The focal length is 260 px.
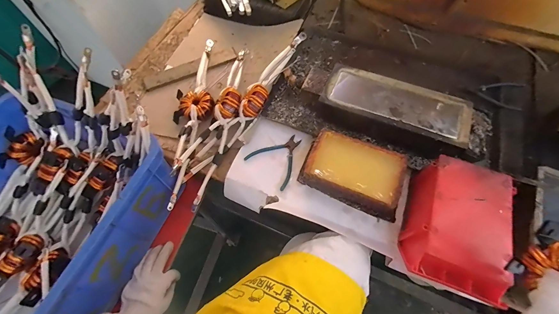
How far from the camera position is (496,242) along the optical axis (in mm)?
433

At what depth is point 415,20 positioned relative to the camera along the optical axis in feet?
3.012

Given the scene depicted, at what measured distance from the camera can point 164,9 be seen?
1301 millimetres

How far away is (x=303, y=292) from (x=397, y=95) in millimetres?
499

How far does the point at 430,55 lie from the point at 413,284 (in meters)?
0.954

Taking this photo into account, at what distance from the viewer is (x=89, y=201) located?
24.00 inches

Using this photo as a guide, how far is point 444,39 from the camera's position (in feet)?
2.873

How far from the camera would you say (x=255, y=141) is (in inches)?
26.22

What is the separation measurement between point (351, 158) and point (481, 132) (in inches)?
12.08

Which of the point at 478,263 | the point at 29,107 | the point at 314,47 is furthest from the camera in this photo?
the point at 314,47

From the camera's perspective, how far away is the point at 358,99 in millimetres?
636

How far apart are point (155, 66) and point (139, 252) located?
59.5 centimetres

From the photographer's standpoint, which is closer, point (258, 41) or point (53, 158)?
point (53, 158)

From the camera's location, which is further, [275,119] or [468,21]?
[468,21]

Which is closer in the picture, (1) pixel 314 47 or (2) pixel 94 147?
(2) pixel 94 147

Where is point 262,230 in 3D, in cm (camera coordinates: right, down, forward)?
(-8.3, 35.1, 121.8)

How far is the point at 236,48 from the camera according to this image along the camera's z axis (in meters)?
0.901

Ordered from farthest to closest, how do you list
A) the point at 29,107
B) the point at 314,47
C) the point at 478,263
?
the point at 314,47 → the point at 29,107 → the point at 478,263

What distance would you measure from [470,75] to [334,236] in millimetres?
689

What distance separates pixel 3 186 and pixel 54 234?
18.2cm

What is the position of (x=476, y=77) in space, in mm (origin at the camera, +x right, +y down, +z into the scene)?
(607, -246, 789)

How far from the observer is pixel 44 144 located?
2.062ft

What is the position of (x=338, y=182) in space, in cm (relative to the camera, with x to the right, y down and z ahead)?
(12.6, 5.4, 54.5)
